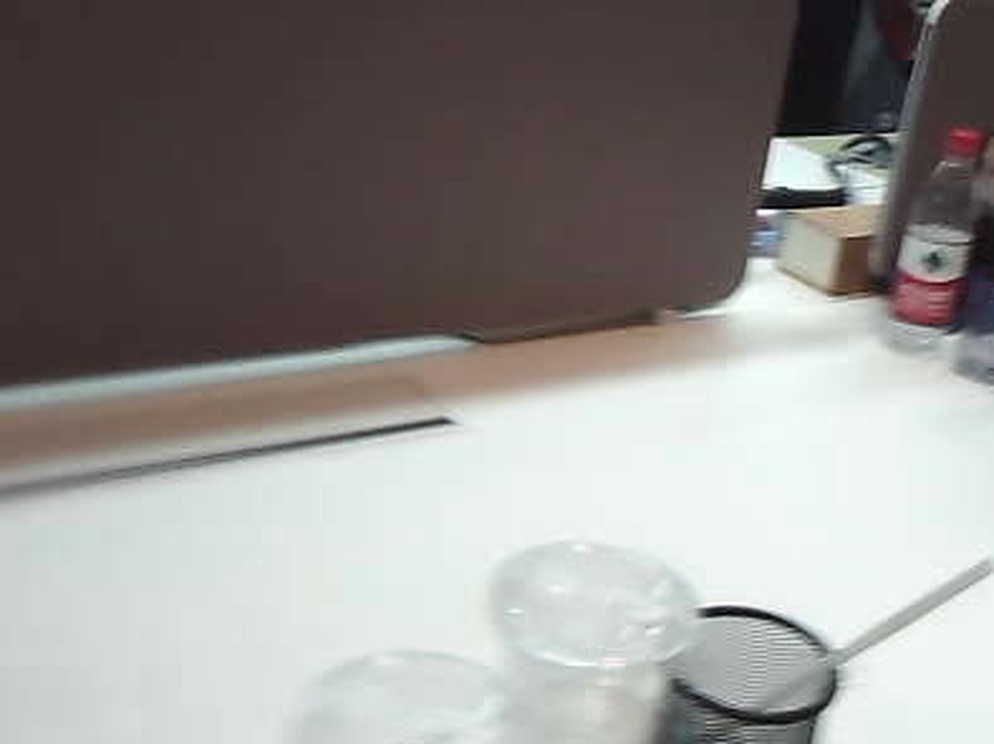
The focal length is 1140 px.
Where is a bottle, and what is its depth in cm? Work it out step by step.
Pixel: (929, 273)
Opposite edges: (915, 349), (959, 126)
Apparent size = sqrt((959 - 915)**2 + (349 - 126)**2) = 227 px
Actual size ~ 23.1 cm
Distance from the camera = focal length * actual size / apparent size = 1140 * 23.1 / 227 = 116.0 cm
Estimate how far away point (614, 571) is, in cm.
52.8
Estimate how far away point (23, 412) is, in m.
0.90
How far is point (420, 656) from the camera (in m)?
0.49
